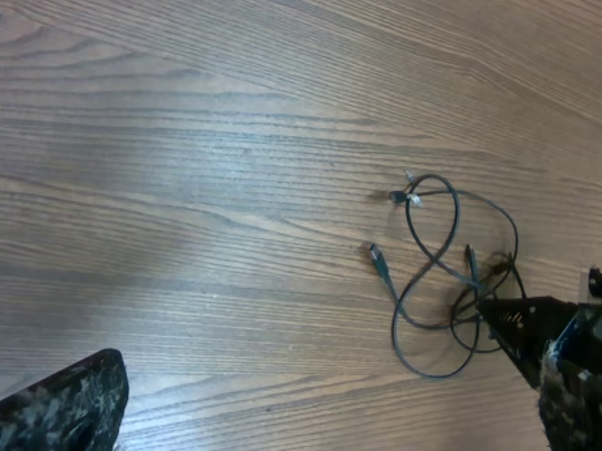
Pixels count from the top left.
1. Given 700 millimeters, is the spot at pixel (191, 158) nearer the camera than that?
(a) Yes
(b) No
a
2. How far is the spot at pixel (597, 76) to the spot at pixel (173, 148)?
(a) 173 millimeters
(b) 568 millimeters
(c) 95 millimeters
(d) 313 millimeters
b
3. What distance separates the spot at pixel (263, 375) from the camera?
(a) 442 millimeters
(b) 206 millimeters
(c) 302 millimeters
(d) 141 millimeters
a
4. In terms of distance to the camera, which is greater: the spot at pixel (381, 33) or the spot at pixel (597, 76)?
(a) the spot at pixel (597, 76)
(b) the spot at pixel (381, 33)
a
